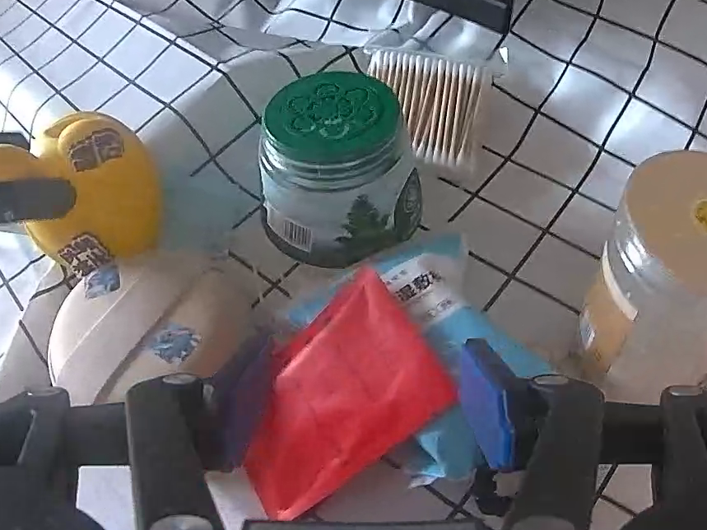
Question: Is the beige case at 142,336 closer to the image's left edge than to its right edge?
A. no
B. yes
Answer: B. yes

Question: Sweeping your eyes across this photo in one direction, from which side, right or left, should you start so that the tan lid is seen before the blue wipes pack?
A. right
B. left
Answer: A. right

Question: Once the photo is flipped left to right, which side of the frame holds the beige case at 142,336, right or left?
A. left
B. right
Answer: B. right

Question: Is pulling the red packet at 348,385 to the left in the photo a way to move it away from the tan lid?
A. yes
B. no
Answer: A. yes

